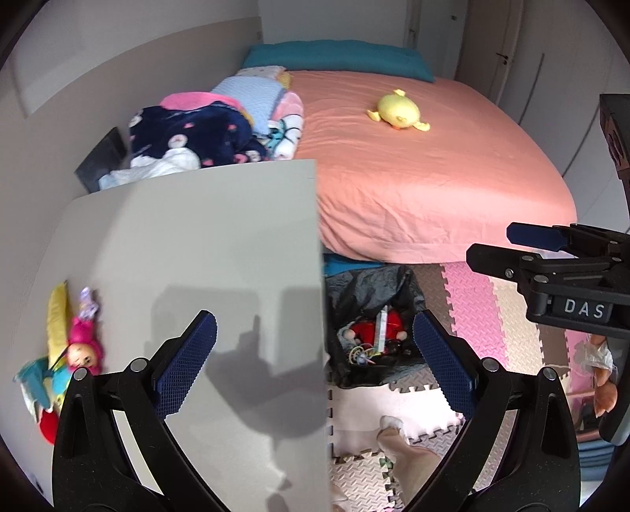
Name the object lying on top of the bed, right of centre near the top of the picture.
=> It is a yellow plush toy.
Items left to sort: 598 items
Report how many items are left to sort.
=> There are 598 items left to sort.
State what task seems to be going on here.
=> Someone seems to be tidying up small toys with a gripper, probably putting them into the dark container.
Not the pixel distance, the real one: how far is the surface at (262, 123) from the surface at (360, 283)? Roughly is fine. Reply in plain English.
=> The surface at (360, 283) lies at a distance from the surface at (262, 123) of about 59 cm.
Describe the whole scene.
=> A gripper with two dark padded fingers is held over a plain grey surface with a few colourful toys at its left edge. Behind it is a bed with a pink-orange cover, a yellow plush toy and a pile of folded fabrics beside it. A dark open bag or bin with colourful items inside sits on the floor, which is covered in patterned foam mats.
